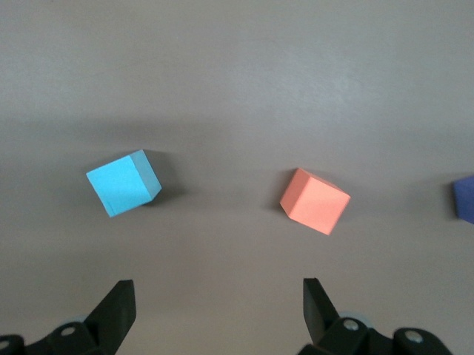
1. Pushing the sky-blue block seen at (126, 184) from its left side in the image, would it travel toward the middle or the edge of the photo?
the middle
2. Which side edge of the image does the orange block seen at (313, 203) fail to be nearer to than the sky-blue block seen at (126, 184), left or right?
left
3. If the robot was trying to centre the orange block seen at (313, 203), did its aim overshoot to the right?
no
